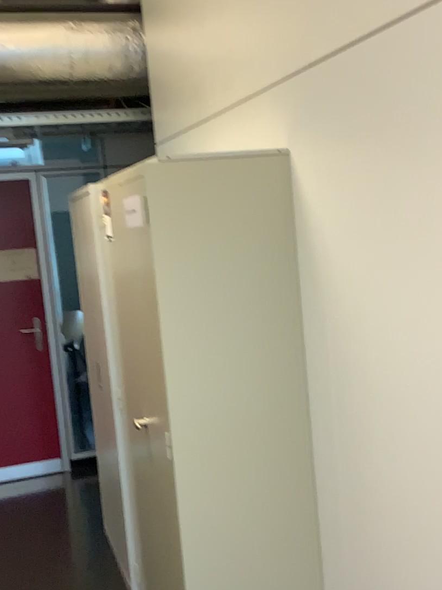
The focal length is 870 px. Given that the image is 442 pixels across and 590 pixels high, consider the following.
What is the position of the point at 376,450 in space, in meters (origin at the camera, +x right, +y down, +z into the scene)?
(0.46, 0.46, 2.53)

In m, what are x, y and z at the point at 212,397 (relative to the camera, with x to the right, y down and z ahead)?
(-0.03, 0.34, 2.92)

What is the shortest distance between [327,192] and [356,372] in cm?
56

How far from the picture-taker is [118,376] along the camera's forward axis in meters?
3.75

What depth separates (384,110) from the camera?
2.27m

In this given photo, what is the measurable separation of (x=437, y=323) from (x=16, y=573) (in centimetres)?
309

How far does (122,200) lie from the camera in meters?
3.40

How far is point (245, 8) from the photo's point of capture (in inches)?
126

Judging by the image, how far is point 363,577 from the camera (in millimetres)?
2720

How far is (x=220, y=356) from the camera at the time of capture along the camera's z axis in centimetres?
292

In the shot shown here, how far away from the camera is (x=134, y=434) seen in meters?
3.34

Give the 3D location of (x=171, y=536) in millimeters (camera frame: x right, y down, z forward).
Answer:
(-171, 838, 3008)

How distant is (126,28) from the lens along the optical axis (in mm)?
4977

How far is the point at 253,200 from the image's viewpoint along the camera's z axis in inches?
115
